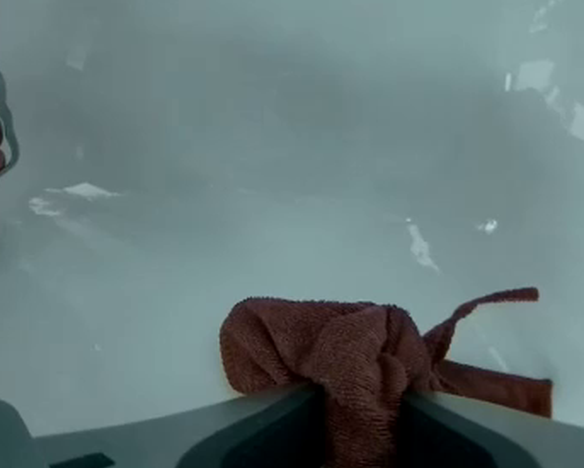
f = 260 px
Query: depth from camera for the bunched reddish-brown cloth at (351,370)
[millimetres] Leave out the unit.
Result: 84
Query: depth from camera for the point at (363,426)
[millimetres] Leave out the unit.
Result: 76
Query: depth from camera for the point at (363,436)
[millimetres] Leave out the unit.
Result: 75
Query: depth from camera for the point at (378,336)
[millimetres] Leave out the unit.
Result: 90
